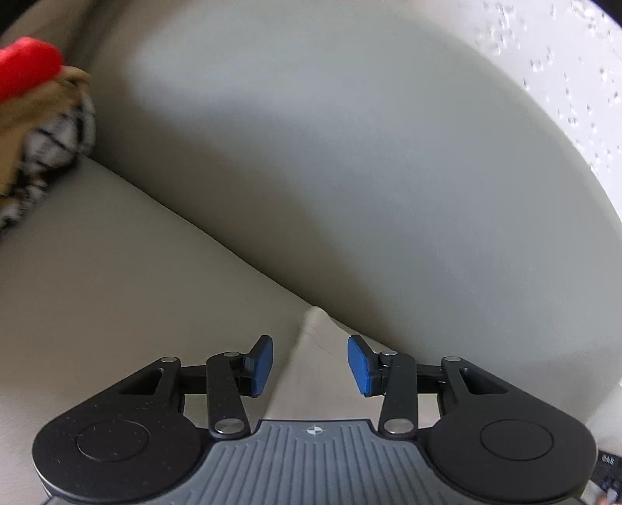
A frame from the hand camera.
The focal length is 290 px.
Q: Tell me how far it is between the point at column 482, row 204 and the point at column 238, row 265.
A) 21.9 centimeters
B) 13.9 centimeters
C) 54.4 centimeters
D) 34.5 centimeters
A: A) 21.9 centimeters
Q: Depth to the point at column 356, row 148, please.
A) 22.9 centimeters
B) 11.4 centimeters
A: A) 22.9 centimeters
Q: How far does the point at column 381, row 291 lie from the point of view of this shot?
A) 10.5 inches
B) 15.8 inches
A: A) 10.5 inches
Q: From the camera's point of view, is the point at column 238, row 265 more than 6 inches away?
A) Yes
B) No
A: A) Yes
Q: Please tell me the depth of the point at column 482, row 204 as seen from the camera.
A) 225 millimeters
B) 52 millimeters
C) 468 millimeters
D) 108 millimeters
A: A) 225 millimeters
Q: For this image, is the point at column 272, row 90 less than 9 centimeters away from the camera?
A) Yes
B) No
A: B) No
